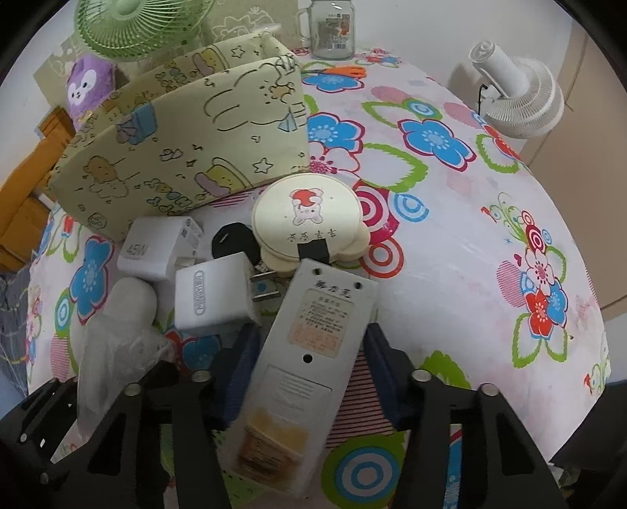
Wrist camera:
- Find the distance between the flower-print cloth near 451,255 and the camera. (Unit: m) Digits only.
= 0.145
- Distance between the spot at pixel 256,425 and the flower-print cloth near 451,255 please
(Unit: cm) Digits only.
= 15.3
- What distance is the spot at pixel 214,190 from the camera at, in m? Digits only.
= 0.161
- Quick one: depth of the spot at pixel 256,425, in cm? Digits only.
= 8.6
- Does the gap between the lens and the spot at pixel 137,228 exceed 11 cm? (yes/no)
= yes
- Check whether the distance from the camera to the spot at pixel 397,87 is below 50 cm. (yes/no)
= yes
